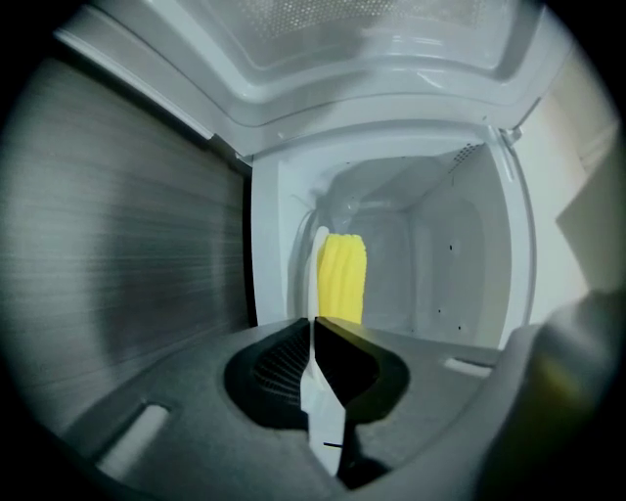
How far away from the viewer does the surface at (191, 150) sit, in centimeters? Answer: 6.9
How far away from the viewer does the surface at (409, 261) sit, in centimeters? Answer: 28.9
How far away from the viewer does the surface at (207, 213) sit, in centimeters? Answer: 8.6
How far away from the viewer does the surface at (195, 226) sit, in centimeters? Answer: 7.7
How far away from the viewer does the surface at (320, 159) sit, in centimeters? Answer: 11.2
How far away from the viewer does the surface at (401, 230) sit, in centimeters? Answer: 29.4
